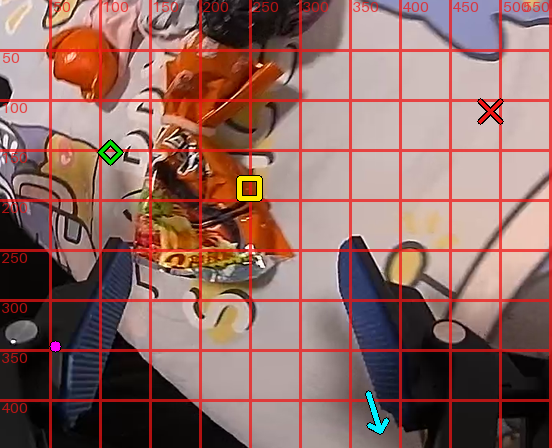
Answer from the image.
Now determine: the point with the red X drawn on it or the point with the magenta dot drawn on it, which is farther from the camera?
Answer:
point with the red X drawn on it
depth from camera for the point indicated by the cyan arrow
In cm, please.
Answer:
23.6
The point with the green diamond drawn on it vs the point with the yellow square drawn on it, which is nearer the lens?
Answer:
point with the yellow square drawn on it
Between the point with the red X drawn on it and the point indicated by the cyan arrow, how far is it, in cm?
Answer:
18.6
